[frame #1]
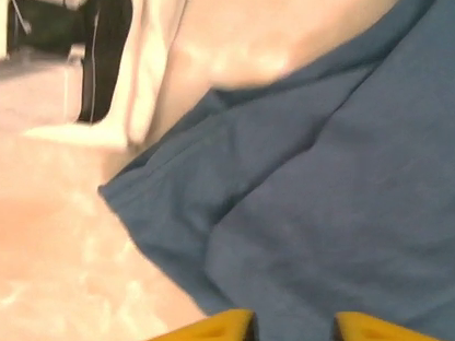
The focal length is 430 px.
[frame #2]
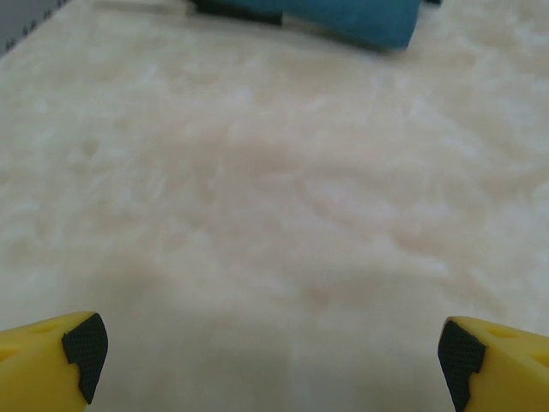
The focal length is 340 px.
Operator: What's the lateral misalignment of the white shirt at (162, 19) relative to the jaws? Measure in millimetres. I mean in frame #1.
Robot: I'd say 67 millimeters left.
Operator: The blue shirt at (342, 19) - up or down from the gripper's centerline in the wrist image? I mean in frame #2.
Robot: It has to go up to point at the blue shirt at (342, 19).
